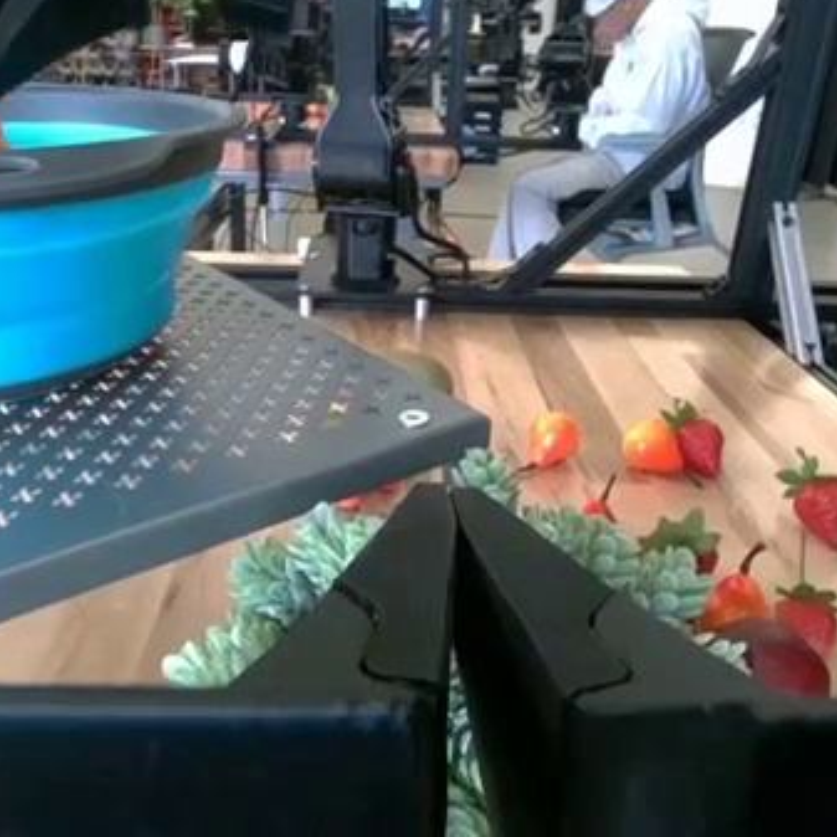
Q1. In the photo, does the plant seen at (281, 572) sit to the right or to the left of the fingertips?
[1] right
[2] left
A1. [2] left

Q2. Up or down: which image direction moves the gripper toward the plant seen at (281, 572)?
[1] up
[2] down
A2. [2] down

